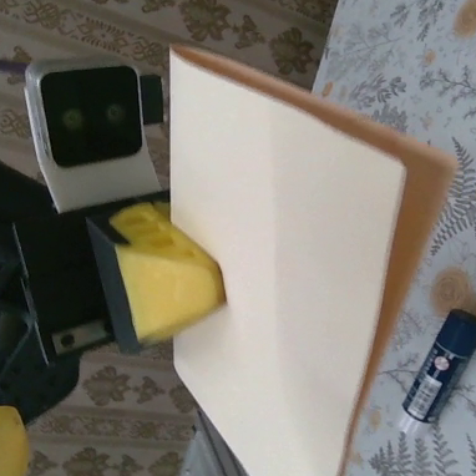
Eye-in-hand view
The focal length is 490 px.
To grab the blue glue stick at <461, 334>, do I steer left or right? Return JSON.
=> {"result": "right"}
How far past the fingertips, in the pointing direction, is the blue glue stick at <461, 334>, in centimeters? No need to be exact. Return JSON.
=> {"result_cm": 20}
